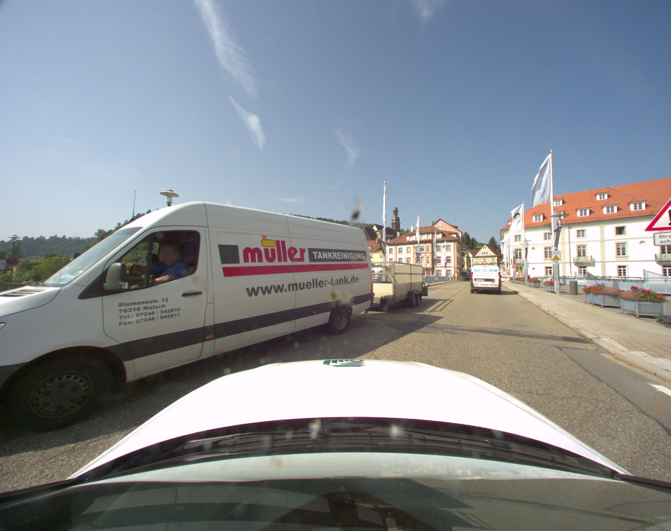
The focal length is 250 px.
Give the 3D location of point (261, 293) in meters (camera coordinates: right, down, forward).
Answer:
(-1.32, 0.48, 4.18)

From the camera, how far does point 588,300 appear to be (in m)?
10.4

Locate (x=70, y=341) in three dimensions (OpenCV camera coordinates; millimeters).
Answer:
(-2649, 752, 2465)

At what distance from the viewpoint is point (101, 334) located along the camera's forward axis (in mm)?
2654

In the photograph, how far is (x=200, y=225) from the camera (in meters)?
3.58

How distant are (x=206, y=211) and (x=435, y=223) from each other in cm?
7906

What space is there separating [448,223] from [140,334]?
80018 mm

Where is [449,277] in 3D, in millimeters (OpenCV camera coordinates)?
(23670, 2850, 54657)

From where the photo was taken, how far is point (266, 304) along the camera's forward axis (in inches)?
168

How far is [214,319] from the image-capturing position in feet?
11.7

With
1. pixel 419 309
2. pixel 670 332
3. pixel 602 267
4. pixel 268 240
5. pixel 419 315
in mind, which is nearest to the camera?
pixel 268 240

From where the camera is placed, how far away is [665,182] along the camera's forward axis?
41.8m

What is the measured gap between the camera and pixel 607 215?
137ft

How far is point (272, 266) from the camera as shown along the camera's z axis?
445 cm

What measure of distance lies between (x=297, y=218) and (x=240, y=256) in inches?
63.8

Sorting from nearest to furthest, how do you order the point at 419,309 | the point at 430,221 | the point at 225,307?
the point at 225,307, the point at 419,309, the point at 430,221

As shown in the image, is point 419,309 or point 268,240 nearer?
point 268,240

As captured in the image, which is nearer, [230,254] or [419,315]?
[230,254]

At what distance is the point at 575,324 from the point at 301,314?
662 centimetres

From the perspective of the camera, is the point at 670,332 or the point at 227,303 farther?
the point at 670,332

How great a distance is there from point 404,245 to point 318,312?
6942 cm

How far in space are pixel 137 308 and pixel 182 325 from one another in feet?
1.79

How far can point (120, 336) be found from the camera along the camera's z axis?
9.07 feet
